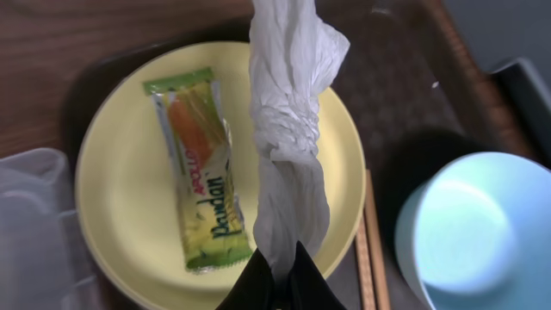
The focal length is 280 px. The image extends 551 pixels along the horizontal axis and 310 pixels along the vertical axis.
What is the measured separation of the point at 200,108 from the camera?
0.204 metres

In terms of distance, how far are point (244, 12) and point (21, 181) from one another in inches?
8.13

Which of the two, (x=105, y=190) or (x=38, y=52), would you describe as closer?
(x=105, y=190)

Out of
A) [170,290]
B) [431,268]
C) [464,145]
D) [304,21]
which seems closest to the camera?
[304,21]

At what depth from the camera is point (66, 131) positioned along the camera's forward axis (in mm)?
200

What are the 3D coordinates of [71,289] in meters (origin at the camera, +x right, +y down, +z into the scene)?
(-0.130, 0.084, 0.174)

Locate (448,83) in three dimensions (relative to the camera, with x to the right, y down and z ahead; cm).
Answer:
(14.6, -6.2, 23.7)

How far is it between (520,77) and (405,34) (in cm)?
9.6

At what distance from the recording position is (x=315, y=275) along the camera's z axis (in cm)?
7.0

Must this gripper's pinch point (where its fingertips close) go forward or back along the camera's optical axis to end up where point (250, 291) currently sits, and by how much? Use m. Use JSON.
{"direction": "back", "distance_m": 0.031}

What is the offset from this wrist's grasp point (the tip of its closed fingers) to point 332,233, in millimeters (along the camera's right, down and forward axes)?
(38, 19, 94)

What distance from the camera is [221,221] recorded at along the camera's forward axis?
0.191 m

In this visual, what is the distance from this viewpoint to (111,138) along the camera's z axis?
18.8 centimetres

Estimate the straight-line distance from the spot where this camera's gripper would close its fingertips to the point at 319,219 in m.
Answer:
0.020

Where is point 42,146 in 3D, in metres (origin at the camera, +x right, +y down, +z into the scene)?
(-0.167, -0.006, 0.197)

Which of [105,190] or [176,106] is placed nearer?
[105,190]

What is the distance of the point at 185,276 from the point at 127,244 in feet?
0.141

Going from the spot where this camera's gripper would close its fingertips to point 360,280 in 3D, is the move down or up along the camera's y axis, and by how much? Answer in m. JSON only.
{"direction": "down", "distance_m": 0.053}

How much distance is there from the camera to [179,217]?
0.633 ft

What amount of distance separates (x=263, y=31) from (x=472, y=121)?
21.2cm

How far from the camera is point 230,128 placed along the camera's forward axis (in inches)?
8.34

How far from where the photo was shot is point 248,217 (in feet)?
0.645

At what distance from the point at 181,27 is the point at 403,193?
221mm

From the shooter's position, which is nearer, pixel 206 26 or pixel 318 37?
pixel 318 37

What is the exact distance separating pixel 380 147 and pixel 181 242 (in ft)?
0.536

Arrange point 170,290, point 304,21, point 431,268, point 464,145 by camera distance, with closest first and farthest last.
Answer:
1. point 304,21
2. point 170,290
3. point 431,268
4. point 464,145

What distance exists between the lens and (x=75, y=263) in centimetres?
17.8
